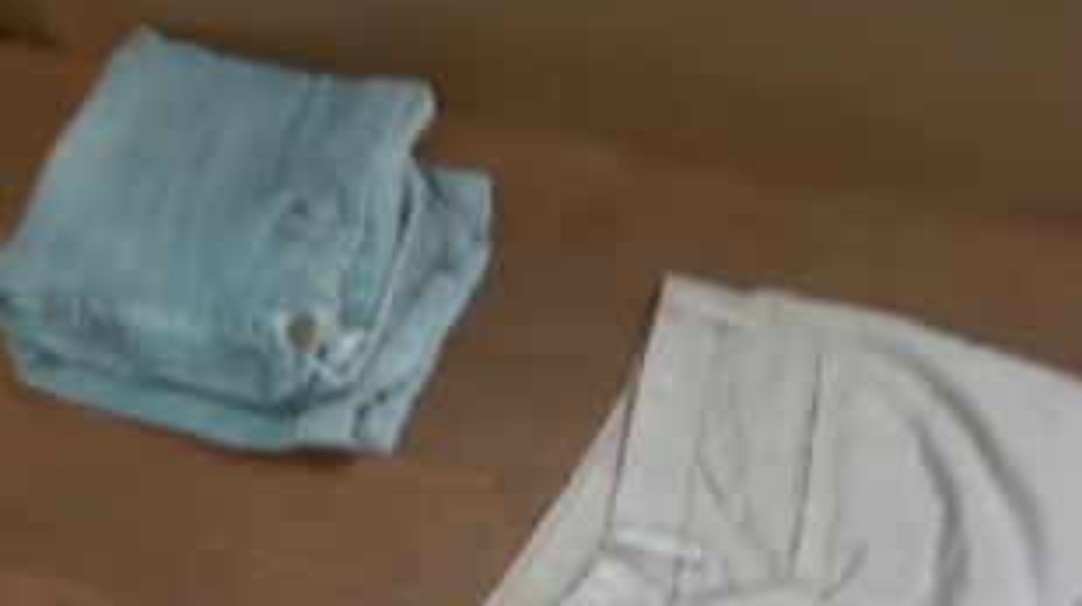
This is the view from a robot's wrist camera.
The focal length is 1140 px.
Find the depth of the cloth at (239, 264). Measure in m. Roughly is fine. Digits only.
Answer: 0.67
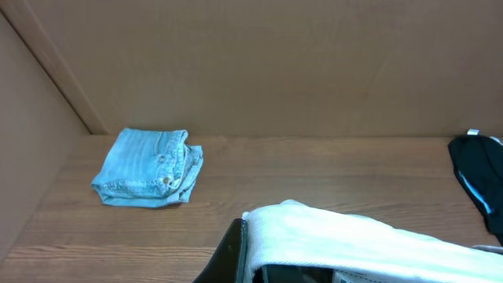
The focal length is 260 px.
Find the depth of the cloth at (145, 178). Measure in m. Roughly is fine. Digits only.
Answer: 0.70
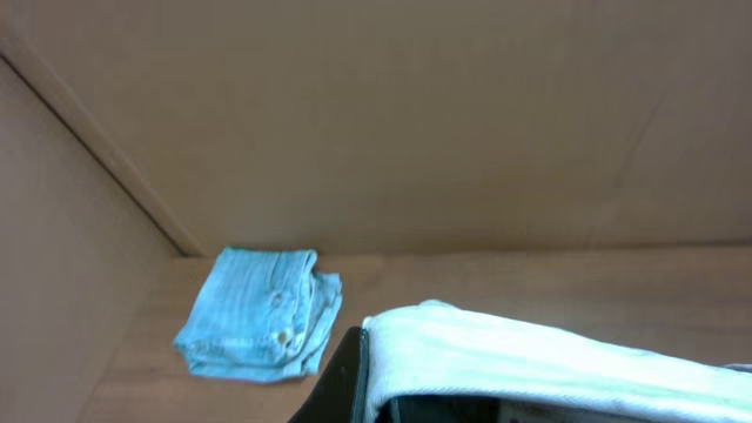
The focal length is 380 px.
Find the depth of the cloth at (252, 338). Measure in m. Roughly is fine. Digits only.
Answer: 0.66
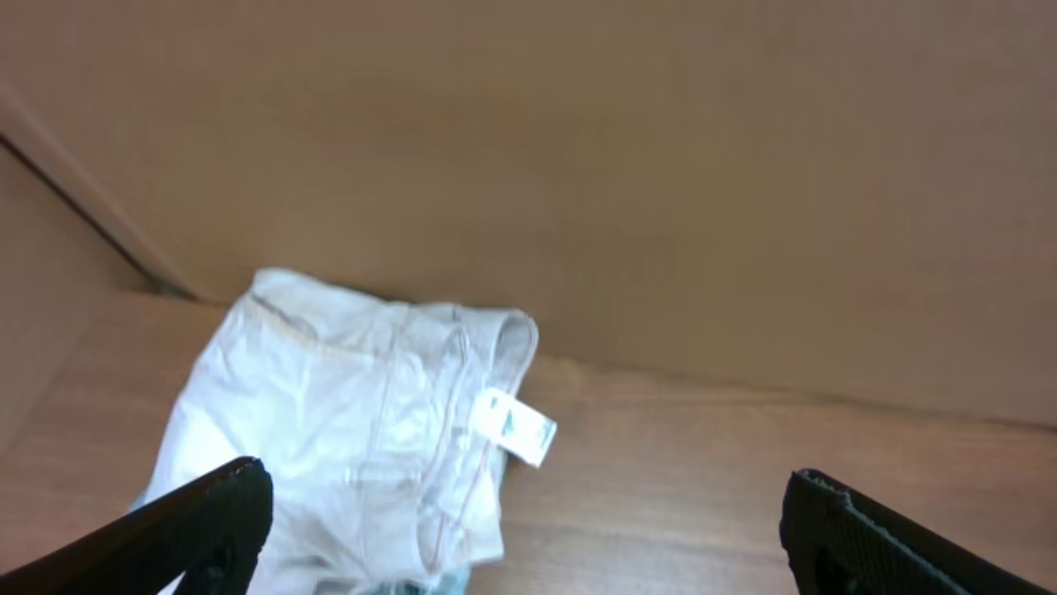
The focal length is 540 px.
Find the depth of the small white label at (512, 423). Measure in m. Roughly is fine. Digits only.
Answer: 0.44
